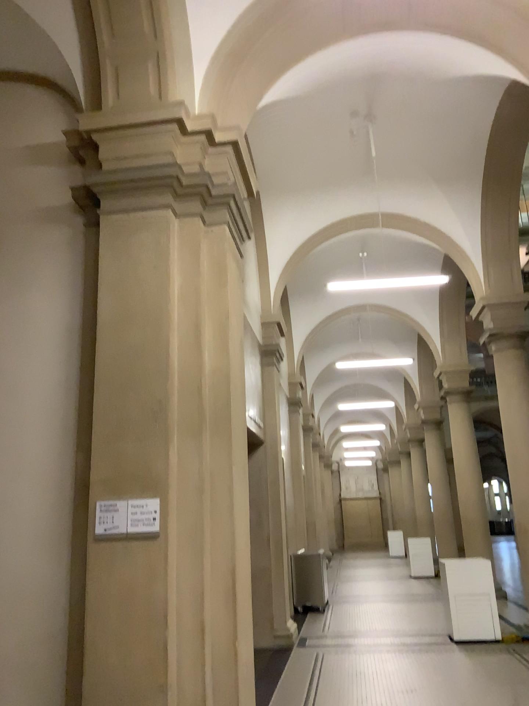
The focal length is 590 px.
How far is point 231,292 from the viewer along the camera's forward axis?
15.8ft

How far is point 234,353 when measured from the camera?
4.68 meters

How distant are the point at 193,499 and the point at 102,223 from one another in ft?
7.07

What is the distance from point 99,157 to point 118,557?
298cm

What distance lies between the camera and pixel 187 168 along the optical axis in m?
4.60

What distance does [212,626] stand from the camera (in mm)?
3832

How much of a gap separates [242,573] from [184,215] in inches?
104

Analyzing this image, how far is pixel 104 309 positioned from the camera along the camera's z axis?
425cm

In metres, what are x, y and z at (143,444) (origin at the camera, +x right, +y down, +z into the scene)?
(-0.82, 0.62, 3.94)

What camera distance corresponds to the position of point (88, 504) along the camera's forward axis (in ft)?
12.7

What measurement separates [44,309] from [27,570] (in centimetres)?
193

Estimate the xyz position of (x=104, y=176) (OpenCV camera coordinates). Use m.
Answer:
(-1.23, -1.33, 4.50)

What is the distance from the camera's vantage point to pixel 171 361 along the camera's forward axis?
4117 mm

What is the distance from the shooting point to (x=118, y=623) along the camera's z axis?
3648mm

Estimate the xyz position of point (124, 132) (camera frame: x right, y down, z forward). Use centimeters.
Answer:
(-111, -171, 461)

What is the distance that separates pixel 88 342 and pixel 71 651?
2113 millimetres

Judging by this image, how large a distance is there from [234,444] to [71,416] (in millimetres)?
1223

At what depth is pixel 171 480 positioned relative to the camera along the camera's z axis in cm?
389
